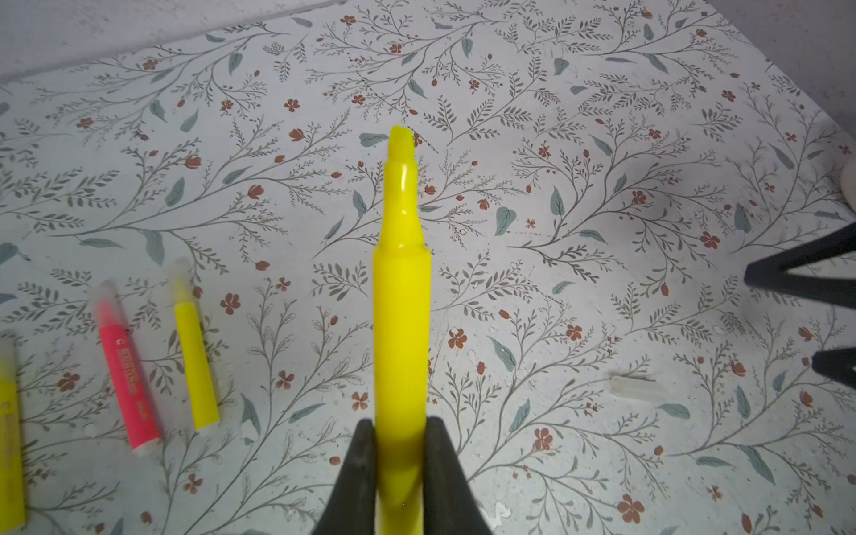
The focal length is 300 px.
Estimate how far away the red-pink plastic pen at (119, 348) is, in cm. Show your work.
Actual size ≈ 13.0 cm
Opposite edges: (102, 287), (147, 445)
Size in the image = √((147 − 102)² + (445 − 287)²) = 164 px
Depth = focal length × actual size / size in the image = 300 × 13.0 / 164 = 23.8 cm
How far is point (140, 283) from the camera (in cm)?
26.2
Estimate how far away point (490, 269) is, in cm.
28.0
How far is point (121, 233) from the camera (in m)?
0.28
